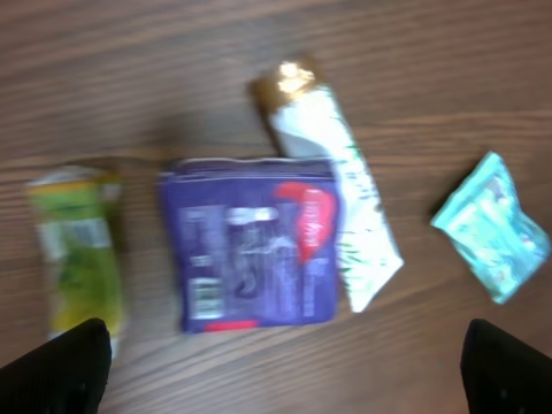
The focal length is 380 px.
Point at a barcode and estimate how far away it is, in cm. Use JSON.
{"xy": [207, 303], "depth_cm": 26.6}
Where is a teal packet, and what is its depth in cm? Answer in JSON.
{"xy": [501, 243], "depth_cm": 34.8}
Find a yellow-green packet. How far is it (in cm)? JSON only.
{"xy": [75, 193], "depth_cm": 22.5}
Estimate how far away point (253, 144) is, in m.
0.31
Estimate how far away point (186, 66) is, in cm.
28.3
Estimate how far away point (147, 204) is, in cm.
29.7
